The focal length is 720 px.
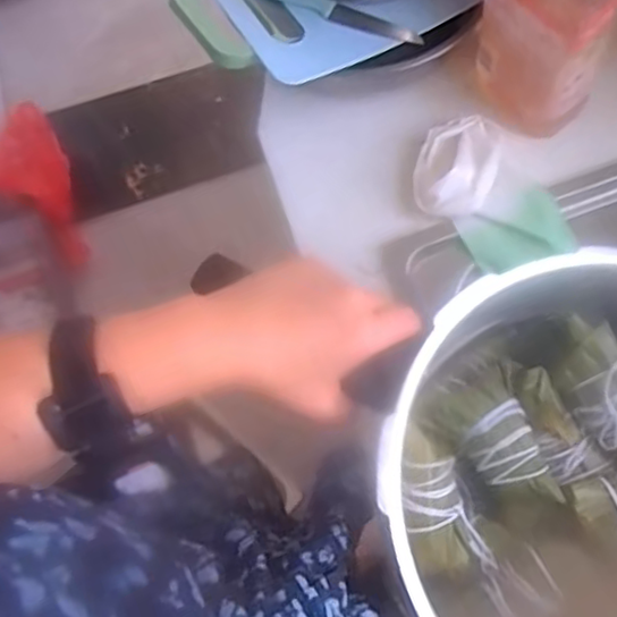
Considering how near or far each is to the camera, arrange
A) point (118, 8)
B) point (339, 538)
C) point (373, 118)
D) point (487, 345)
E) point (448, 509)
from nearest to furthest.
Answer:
point (339, 538)
point (448, 509)
point (487, 345)
point (373, 118)
point (118, 8)

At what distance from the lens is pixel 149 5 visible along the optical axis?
185.3 centimetres

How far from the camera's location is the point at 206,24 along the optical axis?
1.923 feet

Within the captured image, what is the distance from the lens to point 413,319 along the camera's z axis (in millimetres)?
421

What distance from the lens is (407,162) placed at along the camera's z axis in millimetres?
668

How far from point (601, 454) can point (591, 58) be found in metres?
0.32

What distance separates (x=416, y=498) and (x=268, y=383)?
121mm

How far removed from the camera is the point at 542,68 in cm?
54.9

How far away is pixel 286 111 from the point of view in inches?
28.00

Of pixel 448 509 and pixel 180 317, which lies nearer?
pixel 180 317

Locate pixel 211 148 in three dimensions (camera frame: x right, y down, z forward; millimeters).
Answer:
(-218, -375, 1691)

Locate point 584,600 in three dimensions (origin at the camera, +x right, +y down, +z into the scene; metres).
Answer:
(0.168, 0.175, 0.432)

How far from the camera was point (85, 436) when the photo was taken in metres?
0.39

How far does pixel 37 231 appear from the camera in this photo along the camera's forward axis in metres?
1.60

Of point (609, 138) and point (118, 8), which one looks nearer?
point (609, 138)

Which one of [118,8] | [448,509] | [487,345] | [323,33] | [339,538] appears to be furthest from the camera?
[118,8]

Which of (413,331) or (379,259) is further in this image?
(379,259)

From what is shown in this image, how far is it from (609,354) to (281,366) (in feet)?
0.69

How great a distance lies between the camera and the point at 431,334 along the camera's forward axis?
1.365 ft

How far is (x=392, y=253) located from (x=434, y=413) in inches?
8.40

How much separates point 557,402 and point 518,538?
0.09 meters

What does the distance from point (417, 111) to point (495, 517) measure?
384 millimetres

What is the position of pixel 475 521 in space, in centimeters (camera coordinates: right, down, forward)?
(11.1, 13.7, 47.1)
